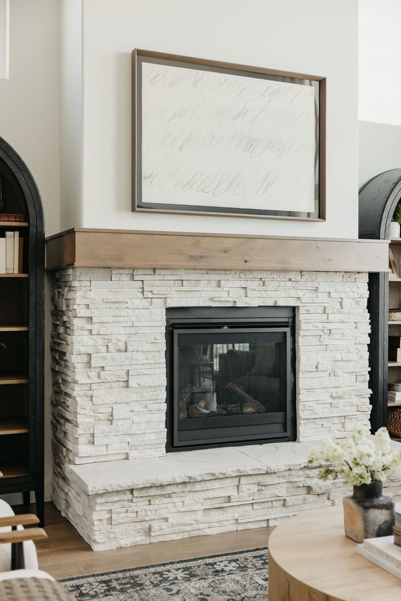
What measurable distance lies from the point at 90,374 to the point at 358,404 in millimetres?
1750

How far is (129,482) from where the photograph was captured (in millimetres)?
3027

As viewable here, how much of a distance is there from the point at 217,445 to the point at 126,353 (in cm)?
81

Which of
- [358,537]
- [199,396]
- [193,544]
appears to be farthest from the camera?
[199,396]

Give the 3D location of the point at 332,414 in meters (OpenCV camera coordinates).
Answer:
(0.83, 0.72, 3.91)

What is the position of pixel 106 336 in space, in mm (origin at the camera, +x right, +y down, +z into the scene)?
(-511, 196, 3379)

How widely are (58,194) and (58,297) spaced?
65 cm

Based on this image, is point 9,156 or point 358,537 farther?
point 9,156

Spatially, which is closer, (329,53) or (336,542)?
(336,542)

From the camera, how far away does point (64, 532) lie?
3264mm

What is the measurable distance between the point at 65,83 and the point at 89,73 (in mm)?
436

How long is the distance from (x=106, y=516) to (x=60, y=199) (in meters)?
1.86

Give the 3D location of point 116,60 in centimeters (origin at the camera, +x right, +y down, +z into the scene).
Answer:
(-45, -129, 335)

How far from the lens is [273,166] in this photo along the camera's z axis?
371cm

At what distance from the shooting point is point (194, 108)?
351 centimetres

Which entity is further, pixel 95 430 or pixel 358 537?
pixel 95 430

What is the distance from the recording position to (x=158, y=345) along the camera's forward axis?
349 centimetres

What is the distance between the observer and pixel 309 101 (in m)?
3.79

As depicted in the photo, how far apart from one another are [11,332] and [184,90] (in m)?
1.74

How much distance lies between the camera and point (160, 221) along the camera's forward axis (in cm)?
345

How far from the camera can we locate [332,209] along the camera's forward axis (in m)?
3.86

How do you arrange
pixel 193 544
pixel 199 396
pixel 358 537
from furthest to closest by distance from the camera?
pixel 199 396 → pixel 193 544 → pixel 358 537

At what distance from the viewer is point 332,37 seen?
12.7ft
